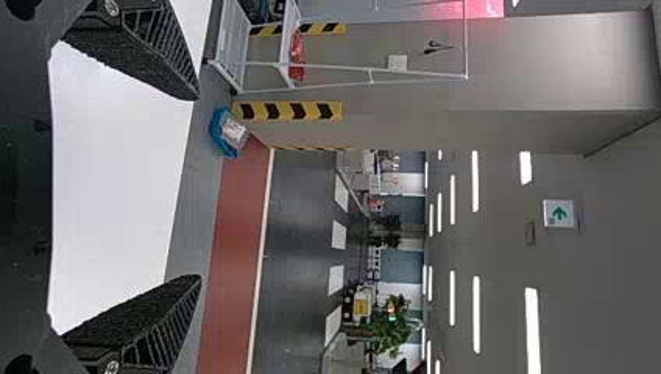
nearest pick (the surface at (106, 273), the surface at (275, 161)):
surface at (106, 273)
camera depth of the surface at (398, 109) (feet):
7.3
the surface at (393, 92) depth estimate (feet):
7.4
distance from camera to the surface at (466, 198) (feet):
23.3
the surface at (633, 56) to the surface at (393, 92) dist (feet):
4.7
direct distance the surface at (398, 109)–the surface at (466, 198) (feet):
18.0
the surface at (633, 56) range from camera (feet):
6.7
